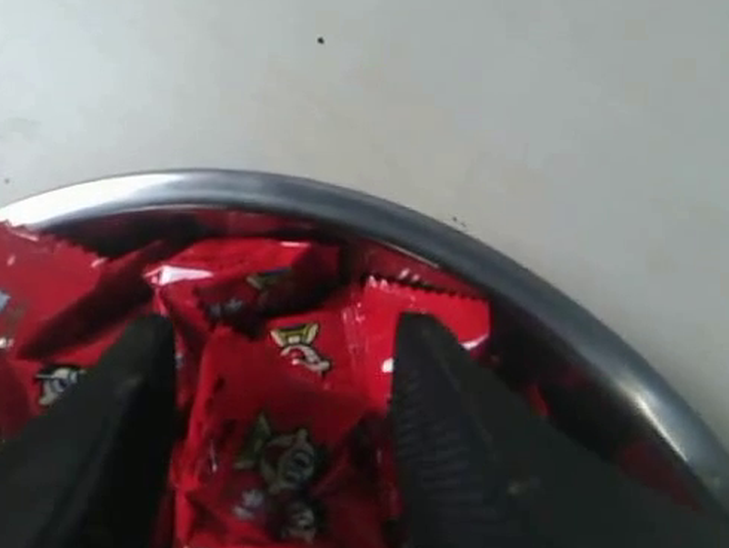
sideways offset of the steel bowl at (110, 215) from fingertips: 3.6 cm left.
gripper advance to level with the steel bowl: 3.8 cm.
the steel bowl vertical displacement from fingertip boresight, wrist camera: 1.0 cm up.
